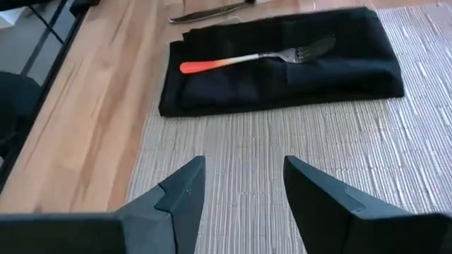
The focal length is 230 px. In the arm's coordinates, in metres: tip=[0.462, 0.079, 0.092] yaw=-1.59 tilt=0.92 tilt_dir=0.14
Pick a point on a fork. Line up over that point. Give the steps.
Fork: pixel (255, 58)
Where the gripper would land: (262, 209)
Error right in the image ≈ 0.006 m (measured in the arm's xy plane; from this camera angle, the point appears left of the landing spot)
Error up in the image ≈ 0.160 m
Image right, in the arm's axes = (cos(yaw), sin(yaw)) = (cos(-1.59), sin(-1.59)) = (-0.019, -1.000)
Image up, in the arm's axes = (-sin(yaw), cos(yaw)) = (1.000, -0.019)
Move = error right × image right + error up × image up = 0.006 × (-0.019, -1.000) + 0.160 × (1.000, -0.019) = (0.160, -0.009) m
Goal = tip + move = (0.462, 0.079) + (0.160, -0.009) = (0.622, 0.070) m
Distance to move = √(0.160² + (-0.009)²) = 0.160 m
Lined up before the move (within 0.02 m)? 0.160 ≥ 0.02, so no
